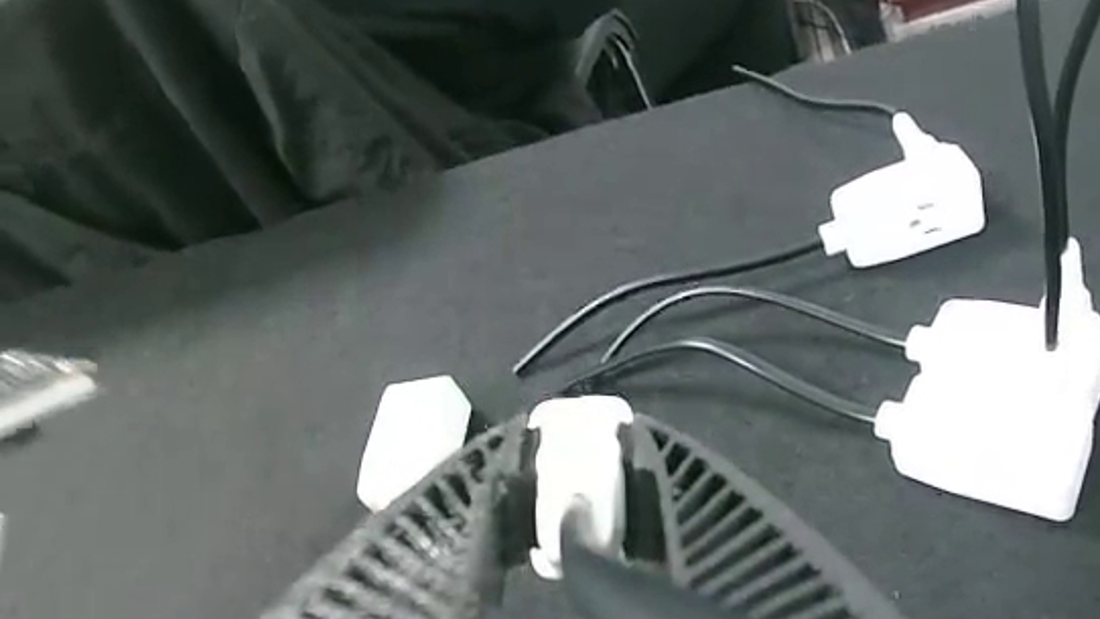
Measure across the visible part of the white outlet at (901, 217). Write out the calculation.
Actual span ≈ 5.2 cm
Opposite edges: (860, 269), (959, 145)
Span in the image = √((959 − 860)² + (269 − 145)²) = 159 px
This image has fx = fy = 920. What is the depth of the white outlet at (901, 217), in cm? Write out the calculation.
Distance from the camera = focal length × actual span ÷ span in the image = 920 × 5.2 ÷ 159 = 30.1 cm
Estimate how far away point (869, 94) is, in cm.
38.3
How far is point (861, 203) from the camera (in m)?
0.313
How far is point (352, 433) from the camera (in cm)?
36.9
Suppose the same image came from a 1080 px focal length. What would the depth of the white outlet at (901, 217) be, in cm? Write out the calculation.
Distance from the camera = focal length × actual span ÷ span in the image = 1080 × 5.2 ÷ 159 = 35.3 cm
